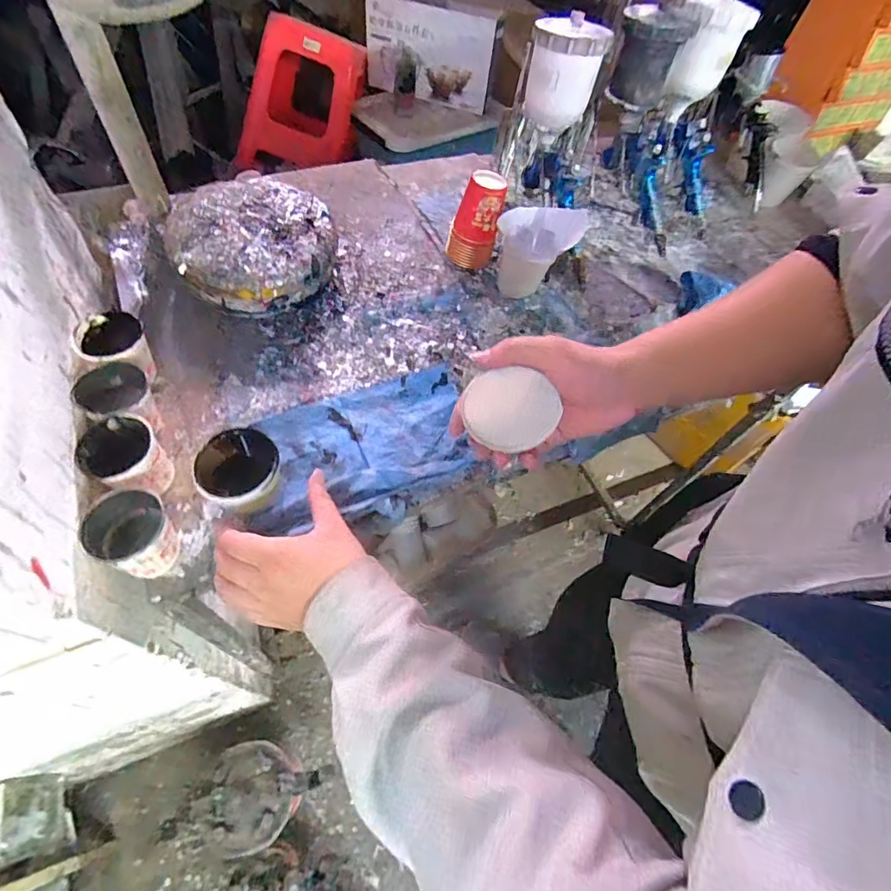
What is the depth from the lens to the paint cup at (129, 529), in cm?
46.6
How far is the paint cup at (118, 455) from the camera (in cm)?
50.2
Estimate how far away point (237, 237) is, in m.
0.675
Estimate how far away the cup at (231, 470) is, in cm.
48.8
